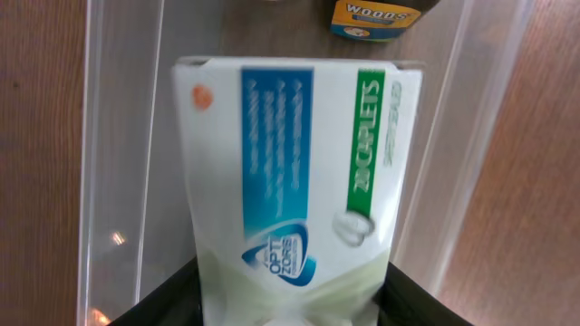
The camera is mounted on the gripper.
- The gripper should point straight at the container seen at (x=459, y=43). How far must it move in each in-plane direction? Give it in cm. Answer in JSON. Use signs: + is right and up.
- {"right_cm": 10.1, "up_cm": 6.0}
- In the approach direction, what's the distance between the fingertips and the container seen at (x=459, y=43)? Give it in cm. Answer in JSON.
- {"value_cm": 11.7}
- Could you tell me the side and height adjustment to line the gripper up with the white Panadol box seen at (x=296, y=125)? Give it in cm. Answer in JSON. Positive means right and up.
- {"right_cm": 0.2, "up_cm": 5.2}
